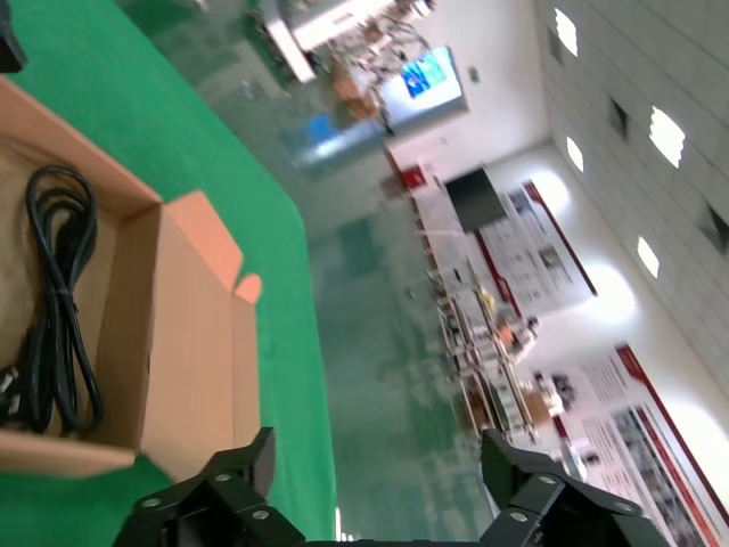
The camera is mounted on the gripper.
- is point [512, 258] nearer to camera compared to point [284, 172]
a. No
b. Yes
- a. No
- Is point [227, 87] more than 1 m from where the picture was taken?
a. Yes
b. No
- a. Yes
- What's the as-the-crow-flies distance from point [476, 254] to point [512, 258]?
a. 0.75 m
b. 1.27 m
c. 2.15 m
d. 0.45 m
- d. 0.45 m
